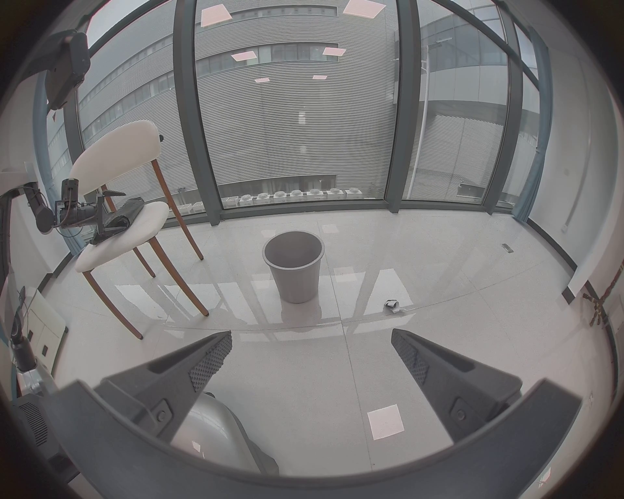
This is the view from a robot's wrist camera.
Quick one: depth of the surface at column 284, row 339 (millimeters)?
574 mm

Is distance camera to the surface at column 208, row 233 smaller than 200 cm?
Yes

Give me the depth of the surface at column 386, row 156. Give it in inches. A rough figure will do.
46 in

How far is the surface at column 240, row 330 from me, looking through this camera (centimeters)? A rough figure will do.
60 cm

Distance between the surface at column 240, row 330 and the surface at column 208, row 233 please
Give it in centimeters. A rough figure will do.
86 cm

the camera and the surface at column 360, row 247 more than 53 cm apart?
Yes

